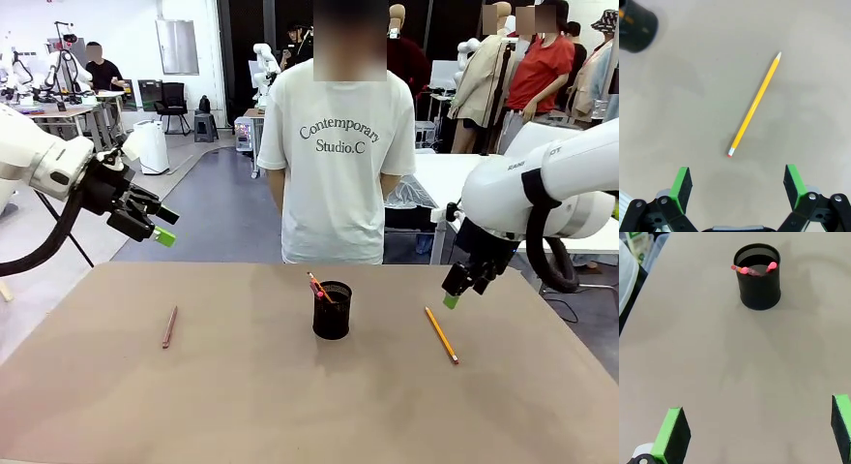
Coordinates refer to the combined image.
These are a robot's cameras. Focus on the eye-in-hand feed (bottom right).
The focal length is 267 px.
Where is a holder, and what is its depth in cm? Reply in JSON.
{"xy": [758, 287], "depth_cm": 45.8}
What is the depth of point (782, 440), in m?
0.398
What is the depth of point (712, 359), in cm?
47.8
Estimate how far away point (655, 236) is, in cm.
194.5
